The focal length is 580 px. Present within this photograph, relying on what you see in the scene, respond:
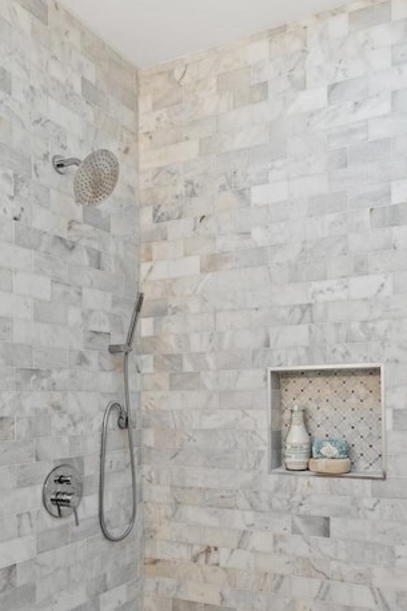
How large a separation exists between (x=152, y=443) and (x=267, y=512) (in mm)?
598

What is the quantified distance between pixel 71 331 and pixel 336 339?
976 millimetres

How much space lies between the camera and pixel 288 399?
2.33m

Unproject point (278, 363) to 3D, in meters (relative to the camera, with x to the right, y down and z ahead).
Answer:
(0.29, 0.23, 2.22)

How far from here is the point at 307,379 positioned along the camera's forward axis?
7.55 ft

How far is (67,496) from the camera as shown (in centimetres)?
204

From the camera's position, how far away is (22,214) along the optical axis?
6.84 ft

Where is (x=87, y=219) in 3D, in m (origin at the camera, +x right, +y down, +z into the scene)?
(-0.43, -0.31, 2.36)

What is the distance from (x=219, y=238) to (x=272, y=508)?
3.61 ft

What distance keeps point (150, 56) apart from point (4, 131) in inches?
34.8

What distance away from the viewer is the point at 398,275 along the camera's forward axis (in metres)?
2.03

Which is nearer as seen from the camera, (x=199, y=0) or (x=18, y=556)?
(x=18, y=556)

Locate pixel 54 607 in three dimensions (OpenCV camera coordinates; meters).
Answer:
(-0.52, 1.06, 1.96)

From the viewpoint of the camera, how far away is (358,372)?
218 cm

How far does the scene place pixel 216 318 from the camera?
239cm

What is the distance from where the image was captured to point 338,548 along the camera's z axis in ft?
6.53

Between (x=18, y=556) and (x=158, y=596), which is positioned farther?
(x=158, y=596)

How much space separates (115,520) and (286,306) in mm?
1094

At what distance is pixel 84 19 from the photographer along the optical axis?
2470 millimetres

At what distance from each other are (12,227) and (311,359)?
1.12 metres

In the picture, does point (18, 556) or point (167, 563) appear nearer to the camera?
point (18, 556)
